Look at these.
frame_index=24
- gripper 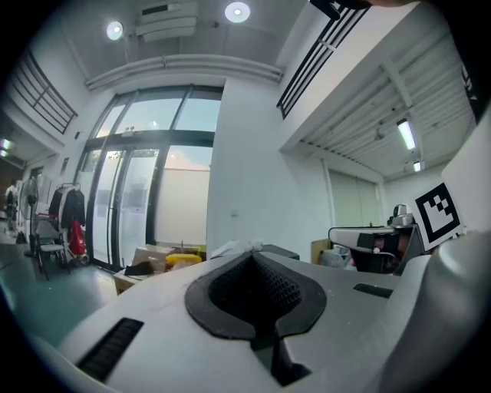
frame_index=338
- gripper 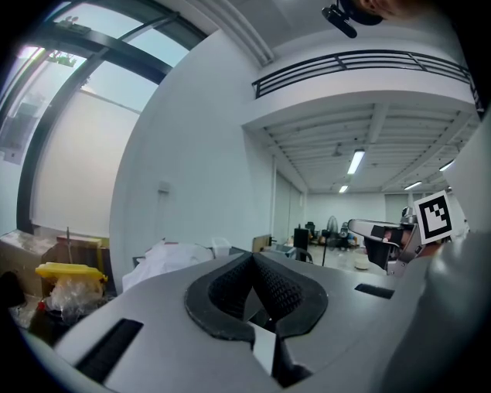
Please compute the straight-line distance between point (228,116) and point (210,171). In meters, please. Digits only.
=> 0.85
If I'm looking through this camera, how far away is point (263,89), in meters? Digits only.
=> 1.71
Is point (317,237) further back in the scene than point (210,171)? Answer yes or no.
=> Yes.
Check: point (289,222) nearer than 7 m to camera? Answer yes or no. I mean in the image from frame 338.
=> Yes.
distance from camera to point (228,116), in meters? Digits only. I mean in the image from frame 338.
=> 1.39
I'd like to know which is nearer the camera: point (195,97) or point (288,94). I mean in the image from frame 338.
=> point (195,97)
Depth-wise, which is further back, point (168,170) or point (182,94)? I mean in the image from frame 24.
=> point (182,94)
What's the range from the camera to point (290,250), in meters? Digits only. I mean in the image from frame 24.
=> 1.71
